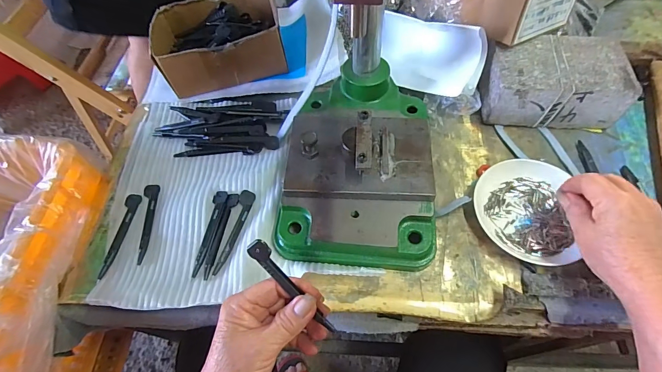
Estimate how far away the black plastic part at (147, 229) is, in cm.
39.2
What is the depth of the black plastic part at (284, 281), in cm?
28.0
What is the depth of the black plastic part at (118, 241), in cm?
38.2
